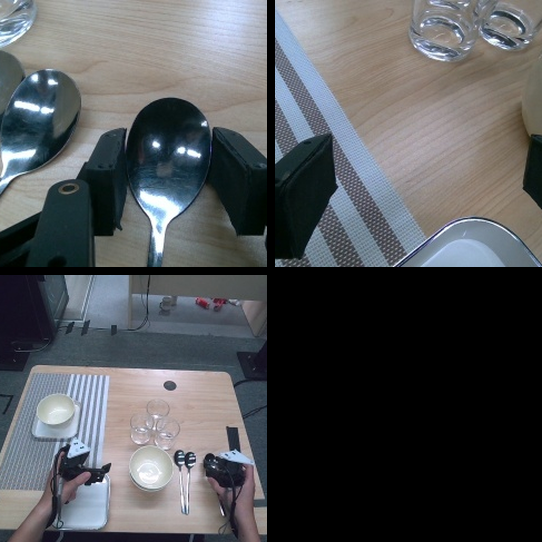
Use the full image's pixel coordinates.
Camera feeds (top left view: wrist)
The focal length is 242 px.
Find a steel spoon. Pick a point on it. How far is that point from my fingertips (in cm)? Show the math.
Where the fingertips would meet: at (168, 152), depth ≈ 11.2 cm
Steel spoon: at (167, 167), depth ≈ 9.0 cm
Forward = object depth - fingertip depth = 9.0 - 11.2 = -2.2 cm
Right of the fingertips ≈ -0.2 cm
Down from the fingertips ≈ 0.4 cm
Straight-line distance = √(forward² + right² + down²) = √((-2.2)² + (-0.2)² + 0.4²) = 2.2 cm
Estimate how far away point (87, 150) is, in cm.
11.6
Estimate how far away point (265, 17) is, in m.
0.163
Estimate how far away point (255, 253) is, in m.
0.094
